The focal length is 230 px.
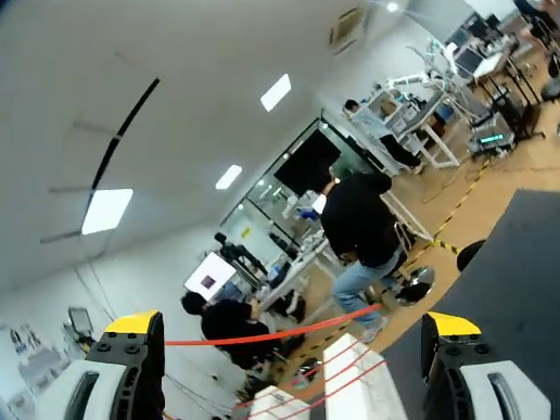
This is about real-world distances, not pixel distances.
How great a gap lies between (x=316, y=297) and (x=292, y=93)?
354.9 cm

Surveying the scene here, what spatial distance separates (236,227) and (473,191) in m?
5.228

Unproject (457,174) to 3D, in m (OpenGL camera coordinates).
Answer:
(2.049, 0.440, -2.052)

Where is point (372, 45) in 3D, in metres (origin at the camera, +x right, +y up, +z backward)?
(1.952, 3.647, -3.744)

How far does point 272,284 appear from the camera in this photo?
1958 millimetres

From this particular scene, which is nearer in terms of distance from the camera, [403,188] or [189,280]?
[189,280]

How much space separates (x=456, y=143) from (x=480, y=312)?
11.438 feet

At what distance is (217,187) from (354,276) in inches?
150.42

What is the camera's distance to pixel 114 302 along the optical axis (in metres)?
2.137

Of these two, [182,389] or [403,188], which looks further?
[403,188]

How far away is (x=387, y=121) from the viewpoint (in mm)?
3820

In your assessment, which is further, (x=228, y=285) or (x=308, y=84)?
(x=308, y=84)

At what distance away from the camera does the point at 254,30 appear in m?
1.828

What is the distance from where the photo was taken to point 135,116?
5.232ft

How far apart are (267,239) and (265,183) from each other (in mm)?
1395

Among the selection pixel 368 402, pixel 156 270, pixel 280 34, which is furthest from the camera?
pixel 156 270

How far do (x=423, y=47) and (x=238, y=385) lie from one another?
7083 mm

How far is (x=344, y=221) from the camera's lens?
134.2 cm

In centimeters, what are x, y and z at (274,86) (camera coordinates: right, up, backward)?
(-11.5, 192.4, -319.6)

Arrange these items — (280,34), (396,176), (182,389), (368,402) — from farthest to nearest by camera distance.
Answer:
(396,176), (280,34), (182,389), (368,402)

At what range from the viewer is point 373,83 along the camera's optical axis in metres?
3.990

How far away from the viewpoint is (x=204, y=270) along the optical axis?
243.9 centimetres

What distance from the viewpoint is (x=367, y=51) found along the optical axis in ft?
12.589
